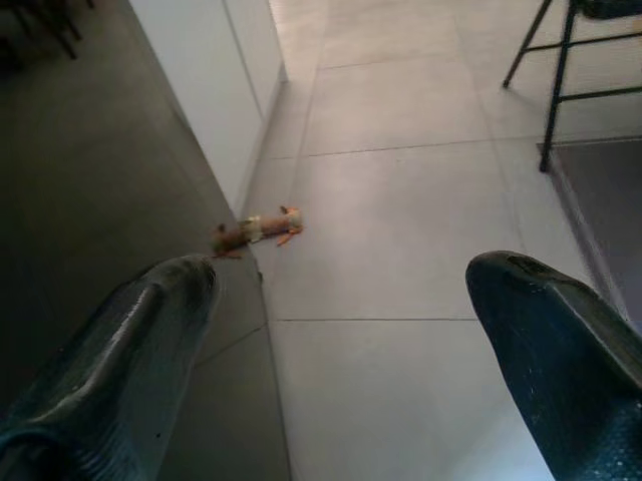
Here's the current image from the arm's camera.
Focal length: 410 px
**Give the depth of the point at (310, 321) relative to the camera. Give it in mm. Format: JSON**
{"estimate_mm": 933}

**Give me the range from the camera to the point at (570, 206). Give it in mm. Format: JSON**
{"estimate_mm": 989}

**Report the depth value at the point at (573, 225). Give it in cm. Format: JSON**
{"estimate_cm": 95.4}

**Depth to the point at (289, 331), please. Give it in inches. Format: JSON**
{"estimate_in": 36.5}

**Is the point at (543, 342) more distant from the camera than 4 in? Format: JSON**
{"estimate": false}

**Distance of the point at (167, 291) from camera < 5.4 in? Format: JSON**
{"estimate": true}

